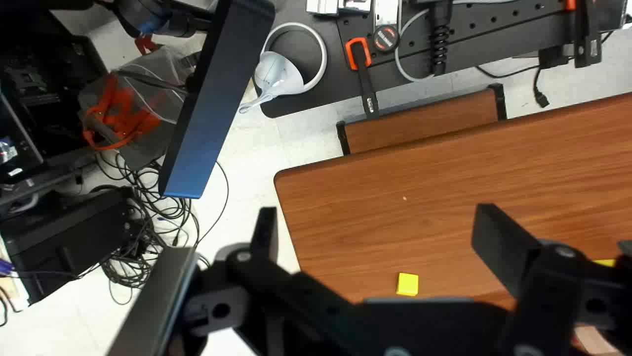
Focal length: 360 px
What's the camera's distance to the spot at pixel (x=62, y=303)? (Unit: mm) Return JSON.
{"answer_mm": 1791}
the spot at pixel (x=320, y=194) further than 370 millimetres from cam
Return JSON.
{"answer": true}
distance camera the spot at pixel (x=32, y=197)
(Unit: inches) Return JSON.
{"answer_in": 51.4}
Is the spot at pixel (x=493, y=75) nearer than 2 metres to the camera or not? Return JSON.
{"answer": true}
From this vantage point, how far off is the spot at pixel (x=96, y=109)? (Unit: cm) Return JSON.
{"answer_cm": 107.8}
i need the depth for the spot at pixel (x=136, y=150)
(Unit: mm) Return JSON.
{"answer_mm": 1163}
